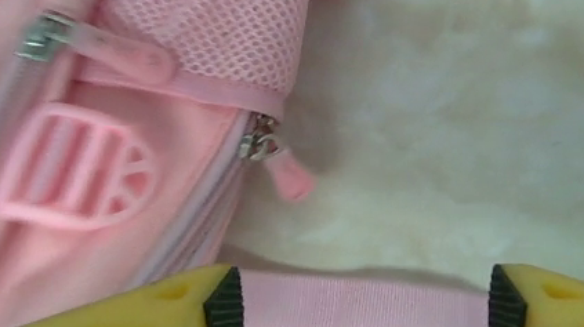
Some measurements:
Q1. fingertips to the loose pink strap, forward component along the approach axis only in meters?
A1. 0.083 meters.

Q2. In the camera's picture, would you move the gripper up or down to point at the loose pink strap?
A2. Down.

